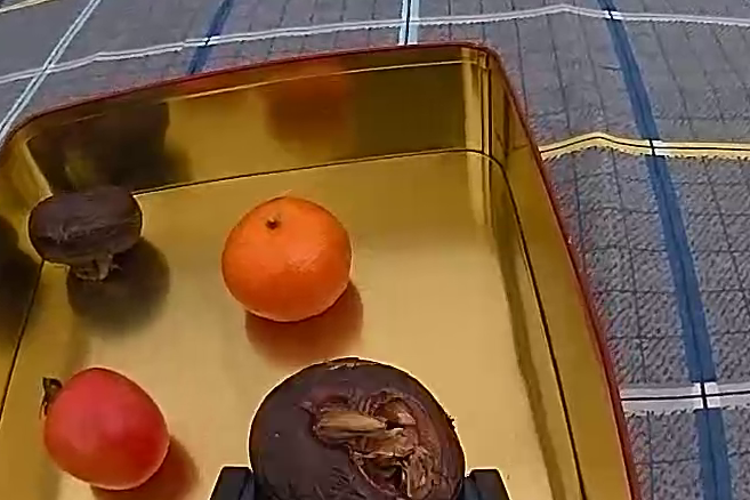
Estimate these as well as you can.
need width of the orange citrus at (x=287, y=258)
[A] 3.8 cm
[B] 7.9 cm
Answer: A
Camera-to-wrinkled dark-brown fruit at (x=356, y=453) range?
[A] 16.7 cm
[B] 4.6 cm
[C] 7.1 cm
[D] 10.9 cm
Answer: D
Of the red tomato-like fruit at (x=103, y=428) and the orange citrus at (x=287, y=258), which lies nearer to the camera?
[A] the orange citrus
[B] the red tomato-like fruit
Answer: B
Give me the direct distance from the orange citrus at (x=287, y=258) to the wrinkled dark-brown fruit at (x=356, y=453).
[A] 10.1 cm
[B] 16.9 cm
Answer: A
